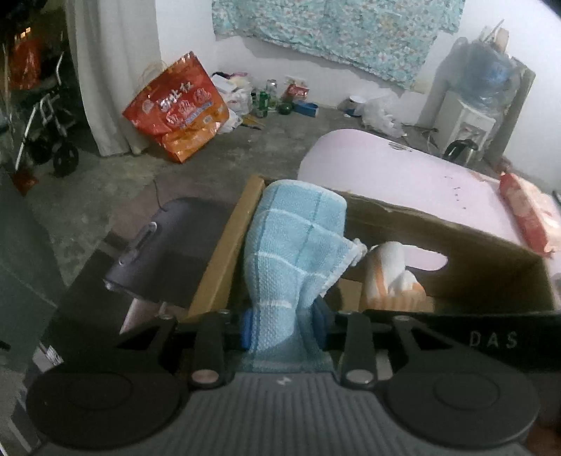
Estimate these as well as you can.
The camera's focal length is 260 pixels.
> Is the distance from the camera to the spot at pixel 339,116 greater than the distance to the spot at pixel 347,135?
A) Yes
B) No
A
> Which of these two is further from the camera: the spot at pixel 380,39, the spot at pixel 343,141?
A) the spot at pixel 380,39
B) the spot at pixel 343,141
A
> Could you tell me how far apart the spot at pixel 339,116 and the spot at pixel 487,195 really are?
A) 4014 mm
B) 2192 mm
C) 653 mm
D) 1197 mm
D
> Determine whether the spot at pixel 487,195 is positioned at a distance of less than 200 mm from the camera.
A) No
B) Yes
A
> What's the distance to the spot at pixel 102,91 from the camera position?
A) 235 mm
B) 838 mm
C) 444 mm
B
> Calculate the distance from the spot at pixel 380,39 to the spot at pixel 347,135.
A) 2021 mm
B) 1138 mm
B
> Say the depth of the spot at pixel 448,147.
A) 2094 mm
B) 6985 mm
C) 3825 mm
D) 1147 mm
D
